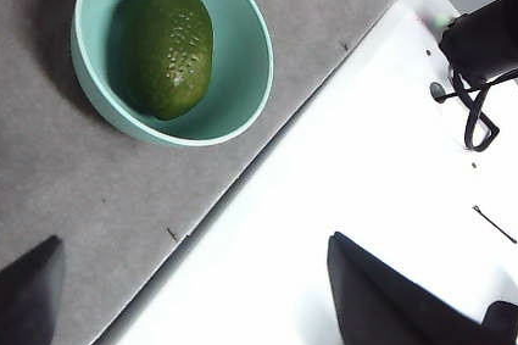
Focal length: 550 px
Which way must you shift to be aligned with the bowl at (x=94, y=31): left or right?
Left.
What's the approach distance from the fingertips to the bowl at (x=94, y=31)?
22 cm.
